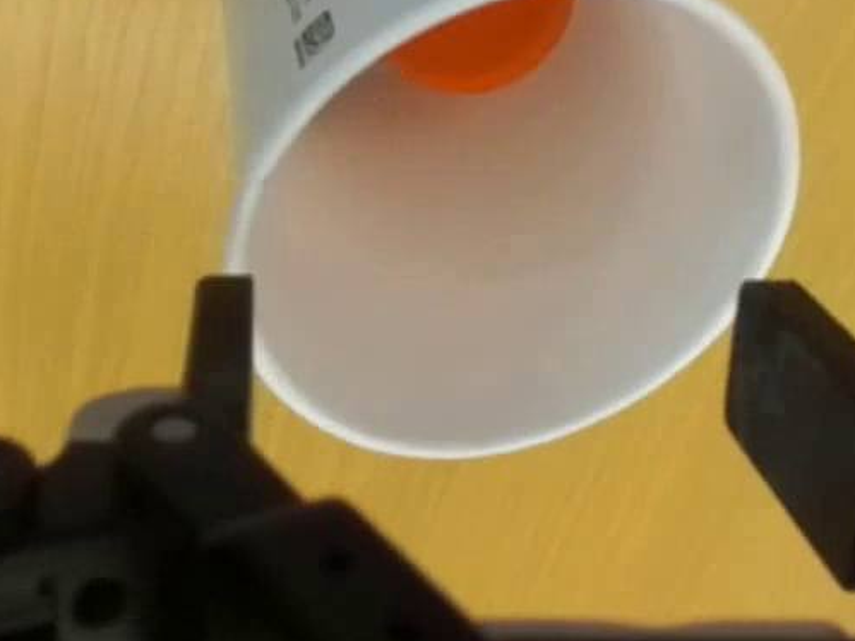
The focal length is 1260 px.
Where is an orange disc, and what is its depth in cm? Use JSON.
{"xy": [489, 48], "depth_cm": 25.7}
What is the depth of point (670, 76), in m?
0.204
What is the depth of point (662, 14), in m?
0.193
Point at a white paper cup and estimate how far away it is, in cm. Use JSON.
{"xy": [504, 240], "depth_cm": 23.4}
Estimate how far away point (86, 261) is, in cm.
30.9
